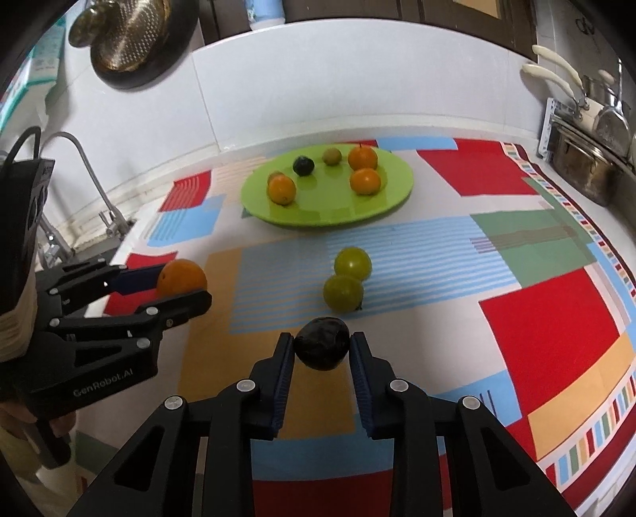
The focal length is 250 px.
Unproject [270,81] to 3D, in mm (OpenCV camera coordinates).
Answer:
(-82, -306, 295)

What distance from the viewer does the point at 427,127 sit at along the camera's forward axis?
355mm

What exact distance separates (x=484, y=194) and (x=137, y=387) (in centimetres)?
44.2

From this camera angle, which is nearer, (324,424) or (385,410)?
(385,410)

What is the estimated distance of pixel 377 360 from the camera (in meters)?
0.092

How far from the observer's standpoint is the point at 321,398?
0.138 m

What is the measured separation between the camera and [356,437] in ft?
0.390

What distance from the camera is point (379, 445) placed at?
113mm

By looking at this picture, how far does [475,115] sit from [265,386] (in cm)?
54.8

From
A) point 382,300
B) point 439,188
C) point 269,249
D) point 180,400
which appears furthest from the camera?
point 439,188

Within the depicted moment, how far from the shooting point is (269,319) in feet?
0.597

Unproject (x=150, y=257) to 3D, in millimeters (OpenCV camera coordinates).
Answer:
(-218, -20, 257)

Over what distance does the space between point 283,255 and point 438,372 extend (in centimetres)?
16.5

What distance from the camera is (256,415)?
2.60 inches

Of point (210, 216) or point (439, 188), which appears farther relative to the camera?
point (210, 216)

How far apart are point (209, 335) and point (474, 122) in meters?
0.556

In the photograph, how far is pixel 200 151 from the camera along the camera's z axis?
14.45 inches

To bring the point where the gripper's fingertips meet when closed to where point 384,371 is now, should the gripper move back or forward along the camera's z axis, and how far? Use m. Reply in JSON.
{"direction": "back", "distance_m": 0.044}

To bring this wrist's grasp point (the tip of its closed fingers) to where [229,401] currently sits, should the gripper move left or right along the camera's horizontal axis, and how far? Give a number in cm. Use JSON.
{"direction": "left", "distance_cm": 3.0}

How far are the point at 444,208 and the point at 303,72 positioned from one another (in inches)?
11.80

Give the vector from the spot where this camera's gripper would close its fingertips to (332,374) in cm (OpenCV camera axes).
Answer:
(0.6, 2.8, 1.9)

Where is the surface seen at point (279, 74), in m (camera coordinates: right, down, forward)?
(-0.066, -0.314, 0.288)

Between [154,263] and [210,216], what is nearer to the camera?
[154,263]

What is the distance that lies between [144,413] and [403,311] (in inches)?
8.71

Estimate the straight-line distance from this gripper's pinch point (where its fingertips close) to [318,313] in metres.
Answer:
0.052

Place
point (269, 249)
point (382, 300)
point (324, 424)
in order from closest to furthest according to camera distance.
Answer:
point (324, 424) → point (382, 300) → point (269, 249)

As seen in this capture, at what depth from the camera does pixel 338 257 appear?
0.190m
